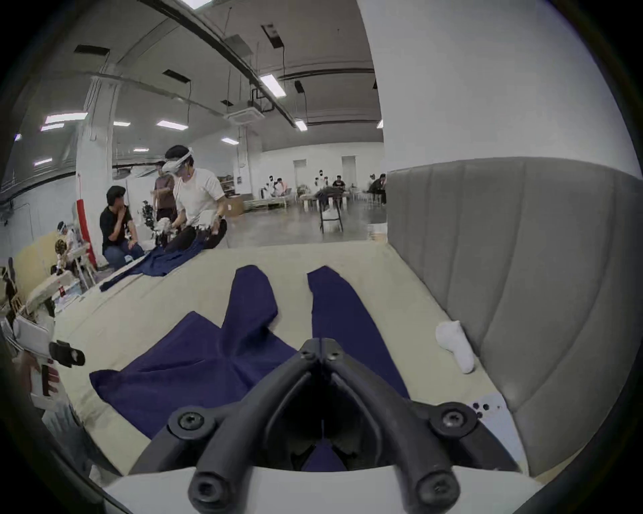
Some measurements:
The distance from the camera to the spot at pixel [320, 265] comes out to 2.5 feet.
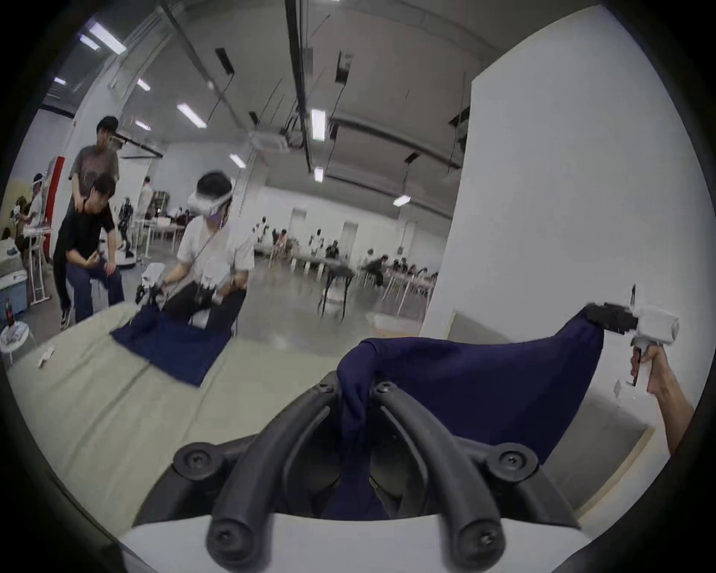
The distance from the camera to the spot at pixel [446, 308] comes out to 4.6 feet.
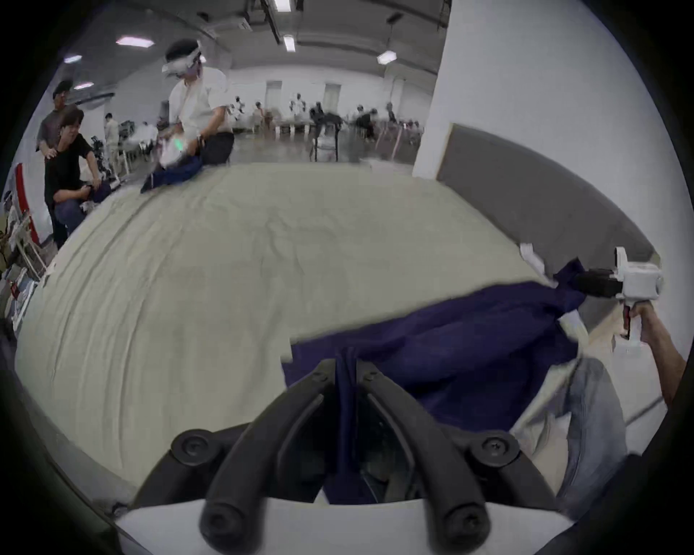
The distance from the camera to the spot at pixel [281, 226] comes out to 1.4 feet.
